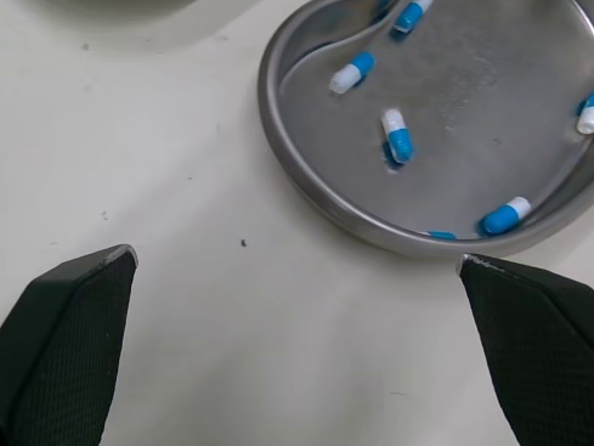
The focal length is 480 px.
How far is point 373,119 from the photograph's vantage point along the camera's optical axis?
0.179 m

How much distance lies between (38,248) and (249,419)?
85 mm

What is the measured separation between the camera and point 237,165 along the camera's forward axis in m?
0.171

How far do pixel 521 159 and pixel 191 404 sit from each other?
0.478 feet

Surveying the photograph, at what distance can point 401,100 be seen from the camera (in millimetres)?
184

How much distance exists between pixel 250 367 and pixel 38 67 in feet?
0.427

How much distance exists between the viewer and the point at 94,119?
0.165 metres

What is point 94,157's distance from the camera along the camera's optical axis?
0.160m

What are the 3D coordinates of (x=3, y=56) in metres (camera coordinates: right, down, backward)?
(-0.106, -0.060, -0.165)

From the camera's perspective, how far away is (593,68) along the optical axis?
0.669 feet

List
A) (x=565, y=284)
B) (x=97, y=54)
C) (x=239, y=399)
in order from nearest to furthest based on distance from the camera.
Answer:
(x=565, y=284) < (x=239, y=399) < (x=97, y=54)

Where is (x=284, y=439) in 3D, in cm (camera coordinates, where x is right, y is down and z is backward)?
(-0.4, 6.4, -14.0)

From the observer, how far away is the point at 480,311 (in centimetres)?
9.8

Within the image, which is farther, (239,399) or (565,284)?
(239,399)

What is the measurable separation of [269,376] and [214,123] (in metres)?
0.091

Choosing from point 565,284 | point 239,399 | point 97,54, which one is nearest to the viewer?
point 565,284

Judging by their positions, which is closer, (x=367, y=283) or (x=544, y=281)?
(x=544, y=281)

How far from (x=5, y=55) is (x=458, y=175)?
0.170 metres

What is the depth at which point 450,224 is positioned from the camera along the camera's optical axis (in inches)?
6.65

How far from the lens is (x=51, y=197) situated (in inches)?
6.01

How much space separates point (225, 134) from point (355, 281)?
7.0 cm

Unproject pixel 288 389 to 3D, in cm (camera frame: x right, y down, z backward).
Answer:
(-0.3, 5.1, -14.5)

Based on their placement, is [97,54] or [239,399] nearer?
[239,399]
